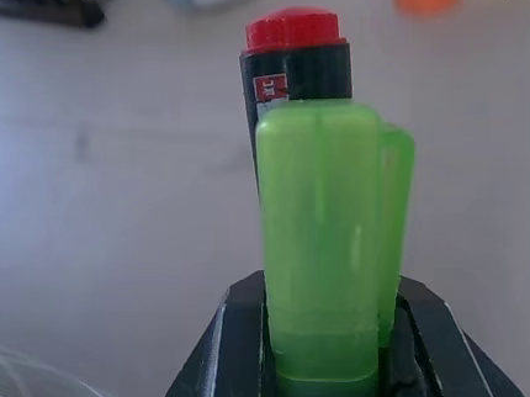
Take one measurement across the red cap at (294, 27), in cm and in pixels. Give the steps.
Physical size ≈ 1.5 cm
Edges: (247, 33), (336, 23)
Size in pixels = √((336 - 247)² + (33 - 23)²) = 90 px
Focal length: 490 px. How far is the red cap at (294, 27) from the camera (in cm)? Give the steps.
Depth = focal length · physical size / size in pixels = 490 · 1.5 / 90 = 8.2 cm
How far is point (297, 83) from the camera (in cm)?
7.4
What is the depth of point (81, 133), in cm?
39.6
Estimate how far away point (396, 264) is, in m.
0.068
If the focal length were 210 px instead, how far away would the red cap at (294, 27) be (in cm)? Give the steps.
Depth = focal length · physical size / size in pixels = 210 · 1.5 / 90 = 3.5 cm
